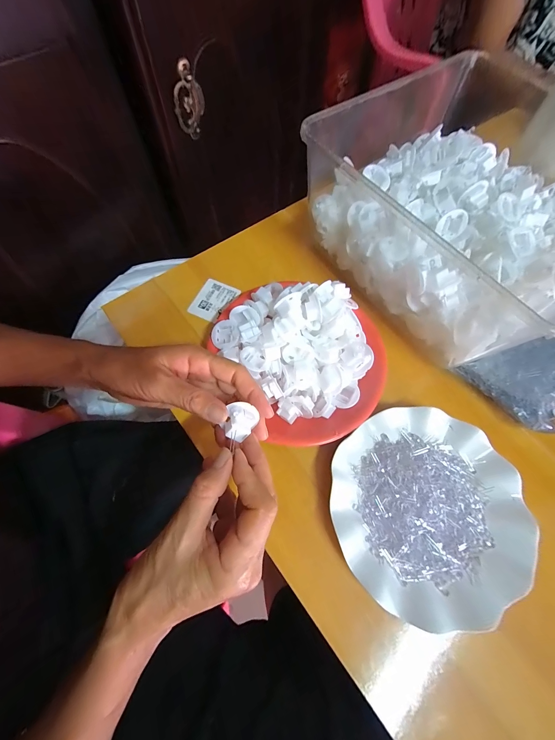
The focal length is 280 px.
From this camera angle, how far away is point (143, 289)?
37.0 cm

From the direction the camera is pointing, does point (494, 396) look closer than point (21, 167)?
Yes

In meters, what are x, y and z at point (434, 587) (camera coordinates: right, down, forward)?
(0.139, 0.191, 0.243)

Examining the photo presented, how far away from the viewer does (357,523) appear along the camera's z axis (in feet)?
0.853

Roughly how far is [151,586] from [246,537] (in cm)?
6.3

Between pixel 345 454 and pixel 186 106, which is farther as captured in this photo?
pixel 186 106

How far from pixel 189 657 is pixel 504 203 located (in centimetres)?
66.1

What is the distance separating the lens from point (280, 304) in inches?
10.92

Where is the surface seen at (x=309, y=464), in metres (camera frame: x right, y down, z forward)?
(0.033, 0.099, 0.287)

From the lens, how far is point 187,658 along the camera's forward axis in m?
0.349

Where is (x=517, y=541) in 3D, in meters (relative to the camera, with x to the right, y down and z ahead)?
(0.219, 0.156, 0.251)

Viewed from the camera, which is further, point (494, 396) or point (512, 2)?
point (512, 2)

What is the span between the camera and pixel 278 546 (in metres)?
0.263

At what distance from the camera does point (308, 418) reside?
29.8 cm

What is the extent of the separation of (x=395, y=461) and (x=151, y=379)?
0.776ft

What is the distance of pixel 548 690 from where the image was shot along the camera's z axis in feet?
0.796

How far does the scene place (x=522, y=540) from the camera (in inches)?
9.83

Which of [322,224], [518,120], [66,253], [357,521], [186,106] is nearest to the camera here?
[357,521]

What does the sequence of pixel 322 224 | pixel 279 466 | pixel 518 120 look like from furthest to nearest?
pixel 518 120, pixel 322 224, pixel 279 466

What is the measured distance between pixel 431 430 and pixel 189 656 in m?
0.411

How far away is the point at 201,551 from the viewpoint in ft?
0.570

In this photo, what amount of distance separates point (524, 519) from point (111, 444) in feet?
1.559

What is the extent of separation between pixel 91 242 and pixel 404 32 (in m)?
1.149
